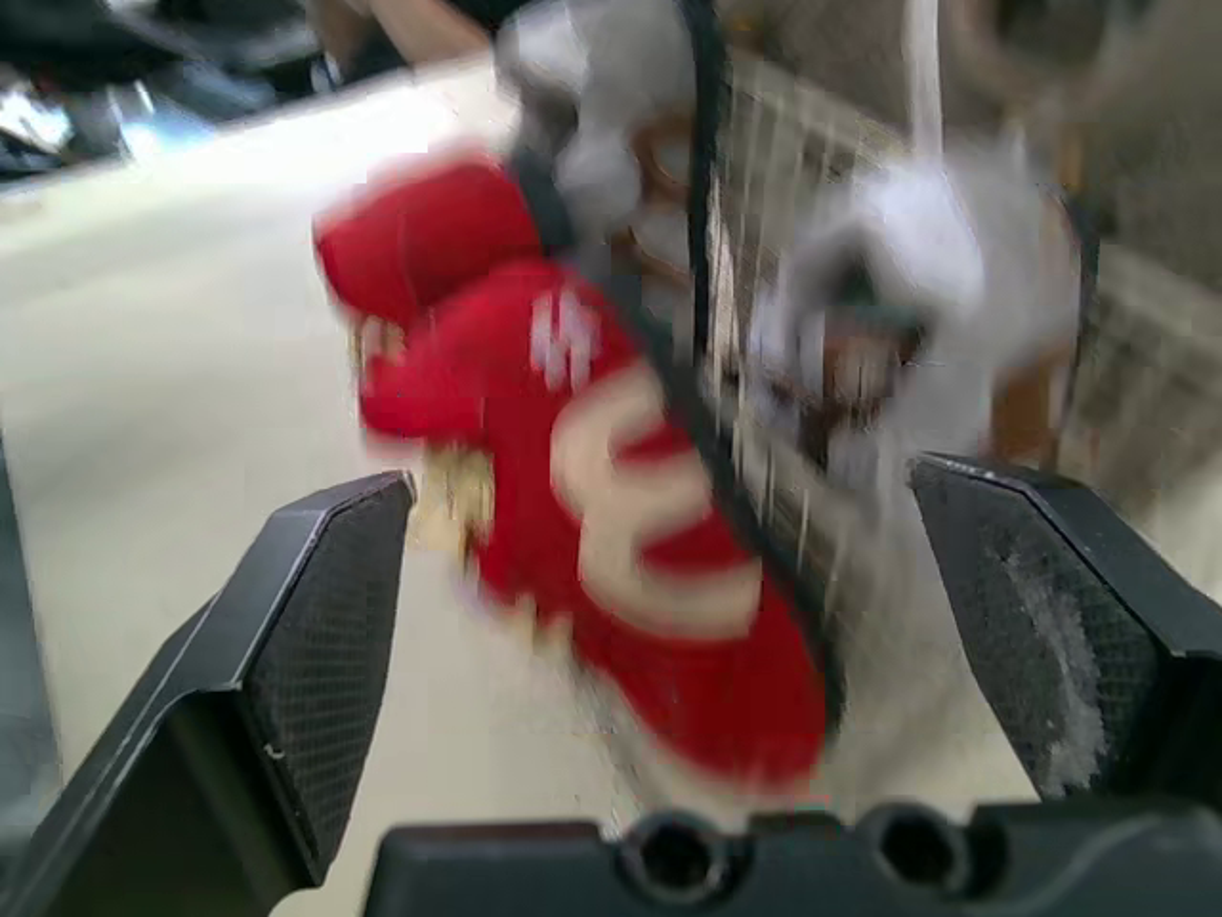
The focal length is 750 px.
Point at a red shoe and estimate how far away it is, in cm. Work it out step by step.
Position in the image: (527, 373)
Opposite edges: (445, 307), (801, 780)
Size in pixels = sqrt((801 - 445)**2 + (780 - 307)**2) = 592 px
Physical size ~ 13.7 cm
Depth = focal length * physical size / size in pixels = 750 * 13.7 / 592 = 17.4 cm
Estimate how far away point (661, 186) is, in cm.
23.6
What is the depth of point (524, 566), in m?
0.169
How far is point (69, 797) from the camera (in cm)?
5.2
